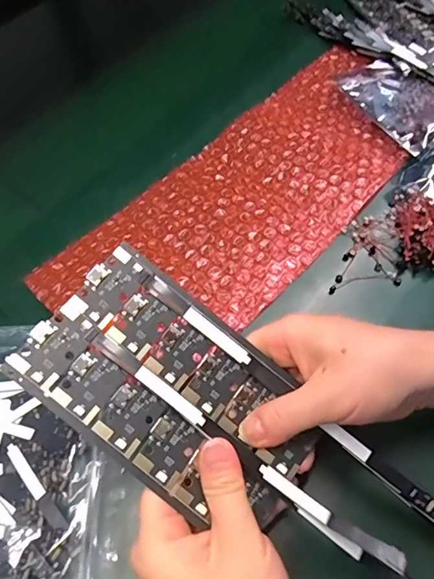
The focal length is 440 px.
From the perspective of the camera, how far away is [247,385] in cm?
21.1

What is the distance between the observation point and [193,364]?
20.8 centimetres

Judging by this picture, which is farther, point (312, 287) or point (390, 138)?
point (390, 138)

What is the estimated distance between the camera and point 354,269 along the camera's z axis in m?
0.31

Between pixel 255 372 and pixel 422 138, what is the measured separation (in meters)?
0.26

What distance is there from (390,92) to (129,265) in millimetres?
317

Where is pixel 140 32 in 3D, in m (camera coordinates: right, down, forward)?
(-0.233, -0.780, 1.333)

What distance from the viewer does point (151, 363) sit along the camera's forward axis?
205 mm

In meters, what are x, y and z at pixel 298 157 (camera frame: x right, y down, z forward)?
(0.066, -0.107, 0.357)

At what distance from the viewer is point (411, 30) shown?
0.44 meters

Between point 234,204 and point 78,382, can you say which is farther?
point 234,204

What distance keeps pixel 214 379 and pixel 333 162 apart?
223mm

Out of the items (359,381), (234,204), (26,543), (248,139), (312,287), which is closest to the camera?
(359,381)

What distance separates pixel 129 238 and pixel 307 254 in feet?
0.43

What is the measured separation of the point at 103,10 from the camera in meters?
1.27

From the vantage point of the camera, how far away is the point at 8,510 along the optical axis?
0.753 feet

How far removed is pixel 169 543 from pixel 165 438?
0.04 m

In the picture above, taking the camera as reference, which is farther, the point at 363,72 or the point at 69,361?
the point at 363,72

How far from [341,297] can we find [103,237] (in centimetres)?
17.8

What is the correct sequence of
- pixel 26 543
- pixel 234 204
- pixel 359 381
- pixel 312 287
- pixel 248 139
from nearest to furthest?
pixel 359 381, pixel 26 543, pixel 312 287, pixel 234 204, pixel 248 139

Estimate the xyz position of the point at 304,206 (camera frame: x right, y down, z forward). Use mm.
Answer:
(67, -64, 336)

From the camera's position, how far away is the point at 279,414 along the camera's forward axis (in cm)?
19.5

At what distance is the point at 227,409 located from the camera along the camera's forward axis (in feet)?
0.68
